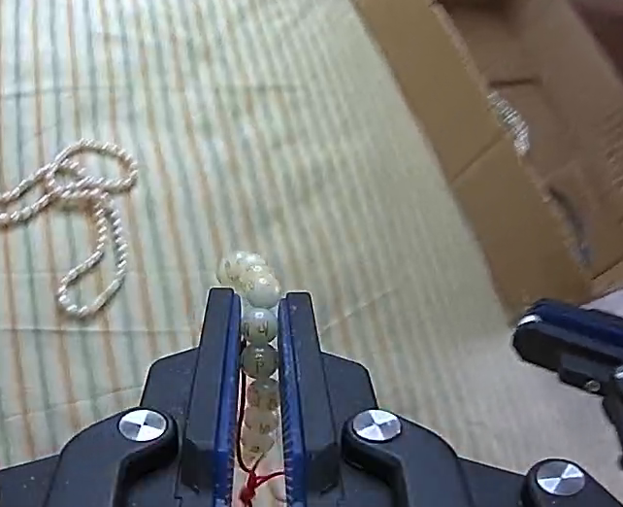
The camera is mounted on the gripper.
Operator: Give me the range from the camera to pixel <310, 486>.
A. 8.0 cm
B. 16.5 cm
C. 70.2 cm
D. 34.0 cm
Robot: A.
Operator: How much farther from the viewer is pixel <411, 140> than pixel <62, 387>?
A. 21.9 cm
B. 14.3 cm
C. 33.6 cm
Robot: B.
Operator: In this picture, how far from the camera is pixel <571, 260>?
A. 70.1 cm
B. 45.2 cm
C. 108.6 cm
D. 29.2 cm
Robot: D.
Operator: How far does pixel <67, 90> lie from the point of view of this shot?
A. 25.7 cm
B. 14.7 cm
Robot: A.
